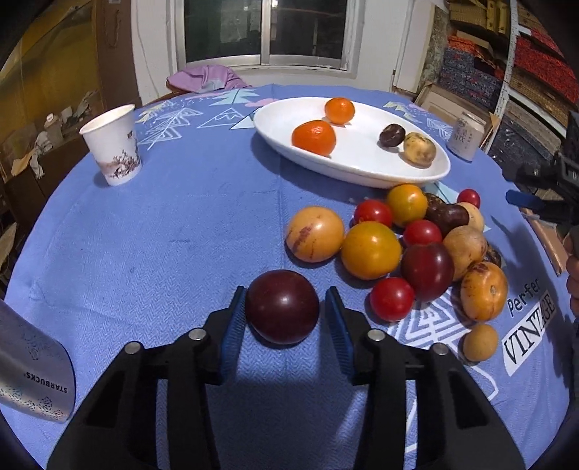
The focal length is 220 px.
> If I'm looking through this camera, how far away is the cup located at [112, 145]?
17.1 cm.
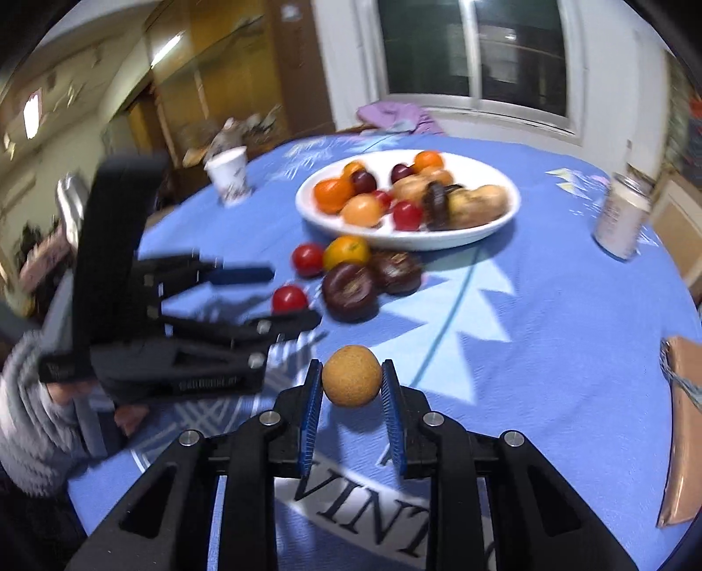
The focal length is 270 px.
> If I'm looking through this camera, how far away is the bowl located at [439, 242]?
20.6 cm.
